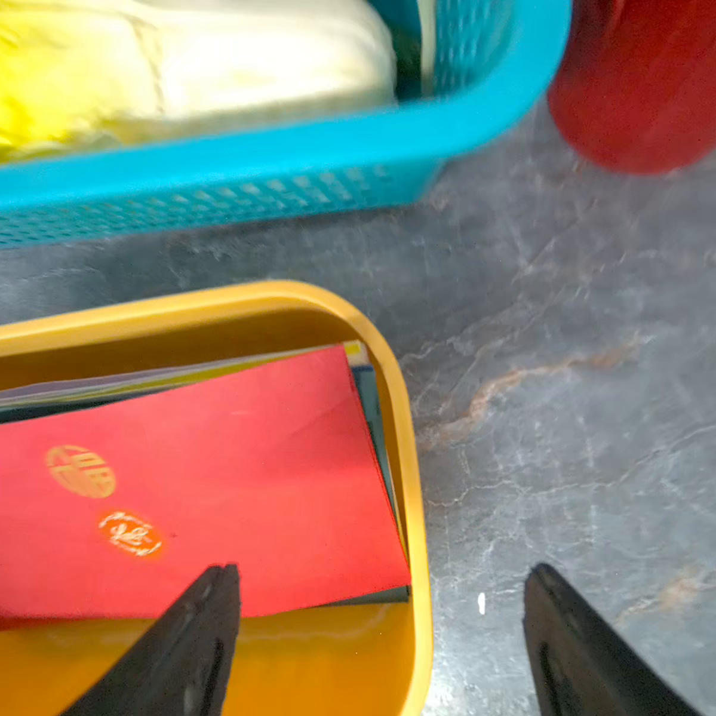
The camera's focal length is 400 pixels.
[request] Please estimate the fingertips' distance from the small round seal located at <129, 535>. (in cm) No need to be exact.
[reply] Around 13 cm, I'd say.
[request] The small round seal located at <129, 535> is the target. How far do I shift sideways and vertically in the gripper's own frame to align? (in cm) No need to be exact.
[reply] Go 10 cm to the left and 5 cm down.
